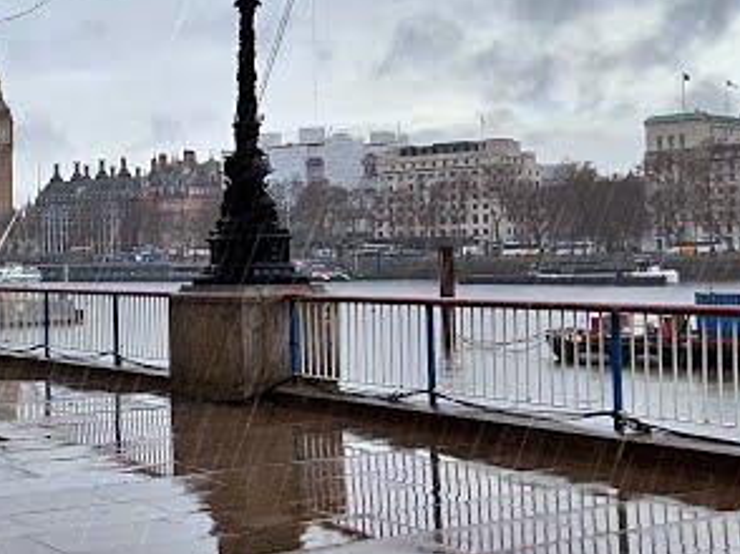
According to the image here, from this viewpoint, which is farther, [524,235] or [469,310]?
[524,235]

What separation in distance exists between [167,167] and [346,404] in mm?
30696

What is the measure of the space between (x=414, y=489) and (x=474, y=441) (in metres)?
2.12

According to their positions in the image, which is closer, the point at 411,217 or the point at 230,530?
the point at 230,530

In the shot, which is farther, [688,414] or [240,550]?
[688,414]

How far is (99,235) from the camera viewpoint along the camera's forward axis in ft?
141

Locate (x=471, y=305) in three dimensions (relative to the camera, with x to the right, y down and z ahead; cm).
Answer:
(82, 23, 1190)

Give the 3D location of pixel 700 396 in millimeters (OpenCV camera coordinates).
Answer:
(2419, 869, 10985)

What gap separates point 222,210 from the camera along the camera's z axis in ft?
46.1

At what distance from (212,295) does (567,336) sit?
11.6 feet

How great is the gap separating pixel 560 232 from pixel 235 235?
15144mm

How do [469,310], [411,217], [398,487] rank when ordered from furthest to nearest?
[411,217], [469,310], [398,487]

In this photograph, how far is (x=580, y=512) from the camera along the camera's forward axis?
28.2 ft

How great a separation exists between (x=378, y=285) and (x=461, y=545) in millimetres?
19402

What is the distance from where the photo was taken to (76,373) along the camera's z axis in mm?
16835

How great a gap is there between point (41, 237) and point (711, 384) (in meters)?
38.4

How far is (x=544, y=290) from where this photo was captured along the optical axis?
95.5 feet

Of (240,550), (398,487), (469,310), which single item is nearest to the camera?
(240,550)

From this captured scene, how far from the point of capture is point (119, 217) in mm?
40749

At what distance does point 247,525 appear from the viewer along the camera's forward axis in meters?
8.25

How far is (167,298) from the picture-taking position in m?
15.2

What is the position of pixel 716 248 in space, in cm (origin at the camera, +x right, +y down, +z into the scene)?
(556, -49, 2397)

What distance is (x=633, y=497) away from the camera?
29.7 feet
